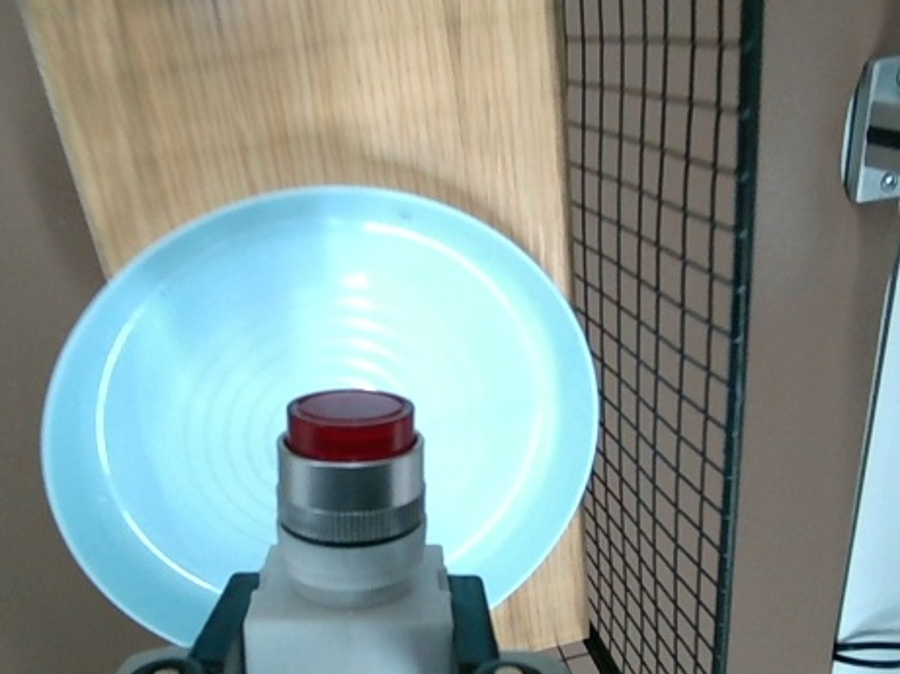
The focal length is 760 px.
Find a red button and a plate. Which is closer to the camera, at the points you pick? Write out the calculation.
Red button: pixel (350, 426), depth: about 12.9 cm
Plate: pixel (286, 295), depth: about 24.7 cm
Compare the depths: 12.9 < 24.7
Closer: red button
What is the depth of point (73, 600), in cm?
46.5
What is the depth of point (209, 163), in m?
0.228
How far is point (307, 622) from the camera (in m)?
0.131
